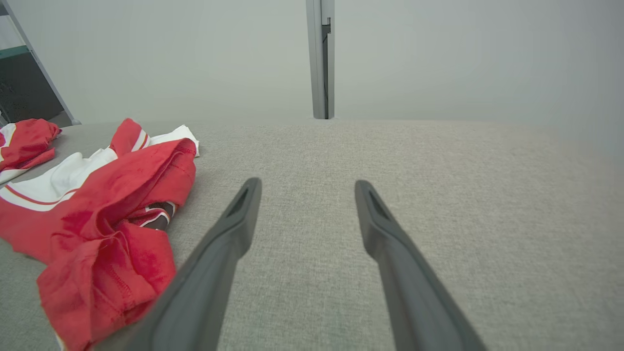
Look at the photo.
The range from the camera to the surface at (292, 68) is 64 cm.
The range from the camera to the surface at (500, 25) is 50 cm.
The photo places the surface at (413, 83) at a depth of 60 cm.
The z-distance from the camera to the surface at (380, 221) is 8 cm.
